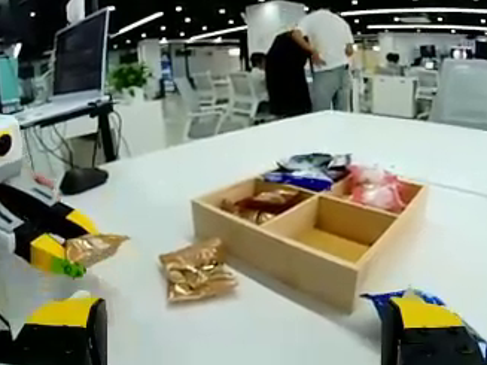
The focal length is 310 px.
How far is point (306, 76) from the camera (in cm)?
290.7
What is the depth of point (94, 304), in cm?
9.5
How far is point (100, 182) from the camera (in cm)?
54.5
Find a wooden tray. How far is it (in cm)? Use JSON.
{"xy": [328, 255], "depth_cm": 23.0}
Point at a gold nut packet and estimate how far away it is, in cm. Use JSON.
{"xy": [87, 251], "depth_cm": 22.8}
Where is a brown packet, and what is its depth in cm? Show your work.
Pixel: (195, 273)
Edge pixels: (167, 280), (224, 265)
Apparent size = √((224 - 167)² + (280 - 265)²) = 59 px
Physical size ≈ 5.4 cm
Distance = focal length × physical size / apparent size = 310 × 5.4 / 59 = 28.4 cm
